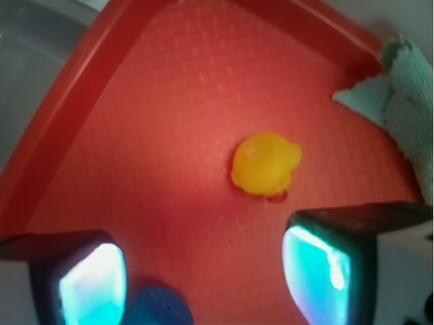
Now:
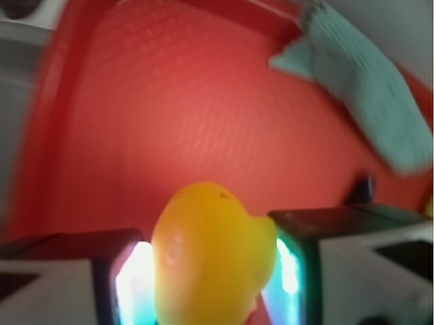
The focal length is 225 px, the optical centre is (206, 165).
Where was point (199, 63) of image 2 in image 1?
[251, 80]
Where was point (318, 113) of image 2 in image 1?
[380, 168]
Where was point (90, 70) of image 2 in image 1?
[131, 61]
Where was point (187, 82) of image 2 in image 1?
[233, 97]
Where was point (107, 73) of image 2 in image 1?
[148, 68]
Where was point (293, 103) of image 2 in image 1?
[352, 149]
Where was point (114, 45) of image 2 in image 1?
[164, 40]
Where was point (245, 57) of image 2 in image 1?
[306, 83]
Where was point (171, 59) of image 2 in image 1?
[222, 69]
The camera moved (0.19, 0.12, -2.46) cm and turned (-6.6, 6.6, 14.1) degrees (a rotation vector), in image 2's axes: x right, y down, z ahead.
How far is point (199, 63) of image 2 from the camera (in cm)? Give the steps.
Match in image 1: (251, 80)
Lens distortion: small
Without the rotation = (251, 80) rotated by (6.6, -6.6, -14.1) degrees = (200, 45)
Disparity in y = 45 - 63 = -18 px
Pixels from centre = 45 - 165 = -120 px
Depth = (focal length * move down - pixels from centre * move ahead) / disparity = (225 * 0.12 - (-120) * (-2.46)) / (-18) = (27 - 295.2) / (-18) = -268.2 / (-18) = 14.9 cm
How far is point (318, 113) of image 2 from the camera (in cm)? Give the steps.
Match in image 1: (380, 168)
Lens distortion: too large to triangulate
Depth by eye ≈ 15.7 cm
